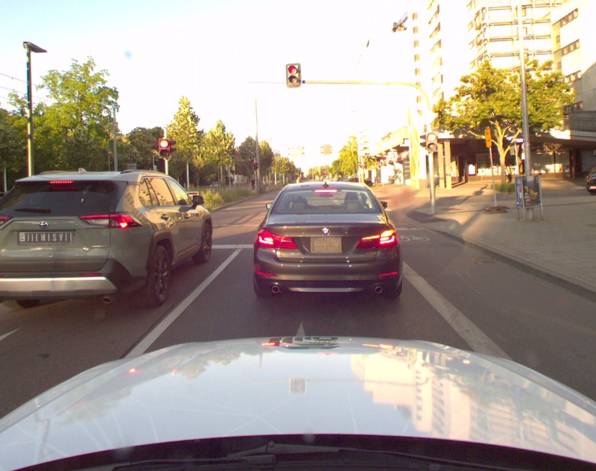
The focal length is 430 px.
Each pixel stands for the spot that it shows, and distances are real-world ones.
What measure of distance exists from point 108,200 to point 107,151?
7815cm

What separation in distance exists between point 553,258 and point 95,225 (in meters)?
6.74

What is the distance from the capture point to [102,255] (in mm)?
4462

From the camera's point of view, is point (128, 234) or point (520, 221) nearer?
point (128, 234)

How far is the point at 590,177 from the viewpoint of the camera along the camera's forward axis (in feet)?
72.4

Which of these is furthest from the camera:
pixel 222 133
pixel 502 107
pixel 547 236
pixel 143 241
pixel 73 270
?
pixel 222 133

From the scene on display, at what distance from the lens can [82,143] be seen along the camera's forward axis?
35.3m

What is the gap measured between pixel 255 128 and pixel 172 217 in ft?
130

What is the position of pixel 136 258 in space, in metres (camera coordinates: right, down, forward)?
(-1.77, 0.23, 4.73)

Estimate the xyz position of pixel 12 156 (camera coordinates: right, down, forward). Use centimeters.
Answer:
(-1848, -510, 2701)

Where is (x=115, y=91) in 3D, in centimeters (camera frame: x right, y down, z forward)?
(-3163, -2457, 7088)

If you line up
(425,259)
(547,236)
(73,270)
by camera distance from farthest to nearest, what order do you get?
1. (547,236)
2. (425,259)
3. (73,270)

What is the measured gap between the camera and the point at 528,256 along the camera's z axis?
7346mm

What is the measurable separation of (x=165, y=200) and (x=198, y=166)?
2681 inches

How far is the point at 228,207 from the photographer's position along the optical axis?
22821mm

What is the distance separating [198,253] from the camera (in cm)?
776

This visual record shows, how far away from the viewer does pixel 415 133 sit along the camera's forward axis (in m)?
41.8

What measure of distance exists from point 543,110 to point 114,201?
106 feet

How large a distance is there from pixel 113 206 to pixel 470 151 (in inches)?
1881

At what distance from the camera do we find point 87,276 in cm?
443

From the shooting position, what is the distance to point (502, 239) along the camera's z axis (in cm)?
907

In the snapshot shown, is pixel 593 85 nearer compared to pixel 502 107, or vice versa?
pixel 502 107

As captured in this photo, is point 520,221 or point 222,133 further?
point 222,133
